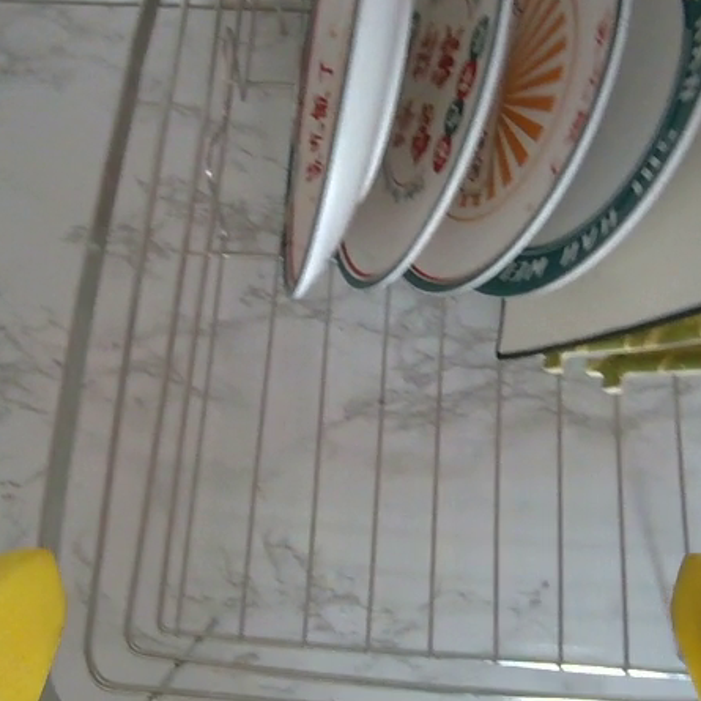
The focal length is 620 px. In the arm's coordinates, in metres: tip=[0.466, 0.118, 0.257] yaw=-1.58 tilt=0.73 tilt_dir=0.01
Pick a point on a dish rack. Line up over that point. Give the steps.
Dish rack: pixel (355, 515)
Going straight down, the gripper lands at: (379, 549)
Error right in the picture ≈ -0.013 m
Error up in the picture ≈ 0.017 m
Picture right, in the arm's axes = (cos(yaw), sin(yaw)) = (cos(-1.58), sin(-1.58)) = (-0.009, -1.000)
Picture up, in the arm's axes = (-sin(yaw), cos(yaw)) = (1.000, -0.009)
Move = error right · picture right + error up · picture up = -0.013 · (-0.009, -1.000) + 0.017 · (1.000, -0.009) = (0.017, 0.013) m
Target = tip + move = (0.466, 0.118) + (0.017, 0.013) = (0.483, 0.131) m
Length of the move = √(0.017² + 0.013²) = 0.021 m
Already lined up (within 0.02 m)? 0.021 ≥ 0.02, so no
